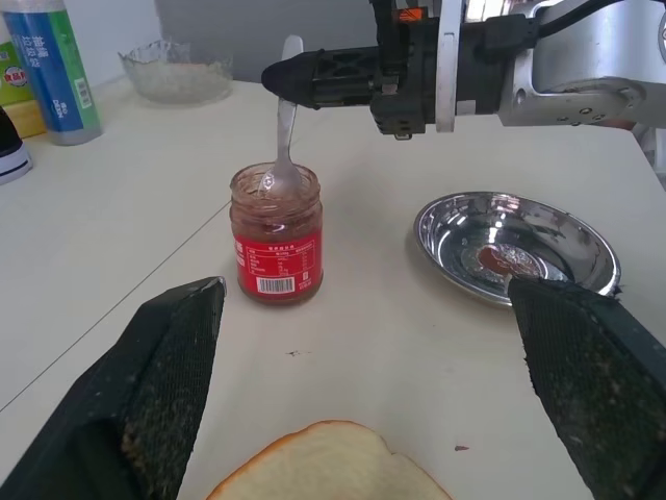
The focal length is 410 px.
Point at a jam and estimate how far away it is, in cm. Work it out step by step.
Position in the image: (276, 234)
Opposite edges: (233, 233), (321, 233)
Span in pixels = 321 - 233 = 88 px
Real span: about 5.3 cm
Depth = focal length * real span / span in pixels = 410 * 5.3 / 88 = 24.7 cm
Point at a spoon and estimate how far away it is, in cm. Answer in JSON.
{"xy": [283, 125], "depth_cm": 24.2}
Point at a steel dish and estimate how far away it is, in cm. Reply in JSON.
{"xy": [517, 243], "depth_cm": 32.6}
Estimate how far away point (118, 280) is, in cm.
29.3
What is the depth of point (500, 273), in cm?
30.0
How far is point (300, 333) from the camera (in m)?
0.26
